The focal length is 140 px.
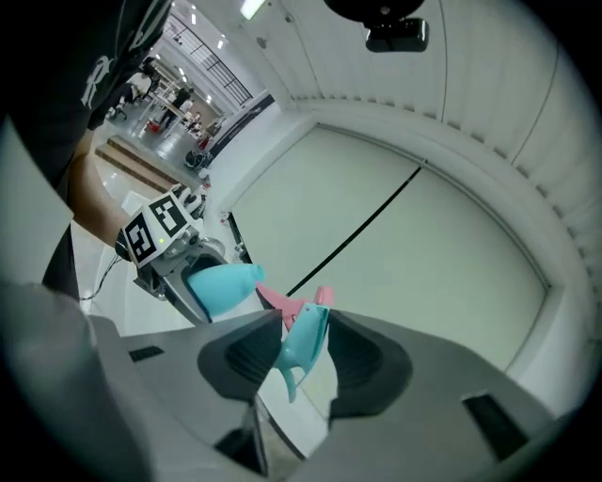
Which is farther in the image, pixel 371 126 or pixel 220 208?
pixel 220 208

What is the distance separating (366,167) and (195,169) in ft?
12.395

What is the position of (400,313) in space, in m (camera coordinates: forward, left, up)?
(0.830, -0.689, -0.517)

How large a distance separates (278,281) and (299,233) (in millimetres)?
531

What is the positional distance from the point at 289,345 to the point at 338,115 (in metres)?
2.310

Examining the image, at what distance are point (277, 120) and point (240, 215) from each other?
82.98 inches

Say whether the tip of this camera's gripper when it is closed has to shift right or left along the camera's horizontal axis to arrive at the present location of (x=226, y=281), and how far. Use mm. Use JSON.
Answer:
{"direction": "left", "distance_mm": 99}

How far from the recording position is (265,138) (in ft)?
7.223

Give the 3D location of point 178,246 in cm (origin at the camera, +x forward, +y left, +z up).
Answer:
(16.6, 18.3, -0.8)

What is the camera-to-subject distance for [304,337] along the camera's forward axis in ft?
0.328

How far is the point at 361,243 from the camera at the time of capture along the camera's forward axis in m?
1.141

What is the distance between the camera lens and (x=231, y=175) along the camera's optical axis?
90.76 inches

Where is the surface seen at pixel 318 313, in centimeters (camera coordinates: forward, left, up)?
(10.4, -1.2, -5.7)

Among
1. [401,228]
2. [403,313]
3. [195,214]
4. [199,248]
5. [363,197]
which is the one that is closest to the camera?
[199,248]

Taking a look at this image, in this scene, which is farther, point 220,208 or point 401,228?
point 220,208

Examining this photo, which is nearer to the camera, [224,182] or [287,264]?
[287,264]

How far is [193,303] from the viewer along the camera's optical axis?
0.487ft

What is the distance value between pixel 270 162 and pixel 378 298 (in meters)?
2.336

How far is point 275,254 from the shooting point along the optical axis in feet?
5.018

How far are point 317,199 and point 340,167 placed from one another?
0.476 m

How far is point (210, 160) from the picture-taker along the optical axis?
3.466m

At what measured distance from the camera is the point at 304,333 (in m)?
0.101

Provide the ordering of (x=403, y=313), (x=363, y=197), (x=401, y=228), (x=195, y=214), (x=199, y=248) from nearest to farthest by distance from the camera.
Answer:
(x=199, y=248) < (x=403, y=313) < (x=401, y=228) < (x=363, y=197) < (x=195, y=214)

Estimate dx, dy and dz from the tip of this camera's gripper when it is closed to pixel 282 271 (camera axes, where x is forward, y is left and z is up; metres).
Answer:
(1.312, 0.207, -0.265)

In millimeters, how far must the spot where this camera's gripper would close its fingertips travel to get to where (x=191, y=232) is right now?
191

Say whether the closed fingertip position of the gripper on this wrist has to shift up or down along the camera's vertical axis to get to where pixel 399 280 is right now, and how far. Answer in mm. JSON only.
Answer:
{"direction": "down", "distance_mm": 239}

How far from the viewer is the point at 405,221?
39.84 inches
